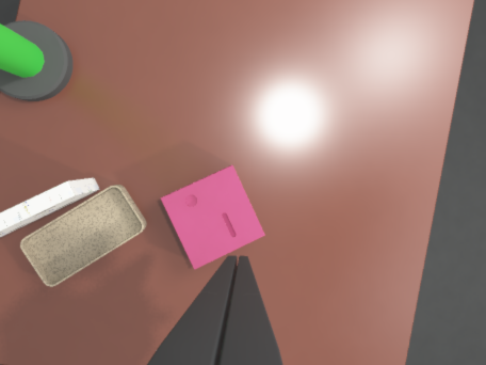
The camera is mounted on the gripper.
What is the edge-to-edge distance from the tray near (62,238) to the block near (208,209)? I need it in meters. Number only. 0.033
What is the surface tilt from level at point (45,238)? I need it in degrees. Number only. 1
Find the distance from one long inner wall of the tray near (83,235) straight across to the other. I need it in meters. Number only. 0.061
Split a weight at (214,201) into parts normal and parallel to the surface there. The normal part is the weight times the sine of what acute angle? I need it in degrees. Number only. 90
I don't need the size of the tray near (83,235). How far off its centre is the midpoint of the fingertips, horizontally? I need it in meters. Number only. 0.171
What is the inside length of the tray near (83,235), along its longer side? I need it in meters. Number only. 0.124
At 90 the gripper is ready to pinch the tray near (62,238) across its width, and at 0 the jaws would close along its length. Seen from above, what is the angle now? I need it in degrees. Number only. 33
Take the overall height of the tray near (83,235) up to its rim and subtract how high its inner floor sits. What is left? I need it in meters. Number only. 0.016
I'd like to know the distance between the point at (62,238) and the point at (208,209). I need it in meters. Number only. 0.179
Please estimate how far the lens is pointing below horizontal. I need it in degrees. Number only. 86
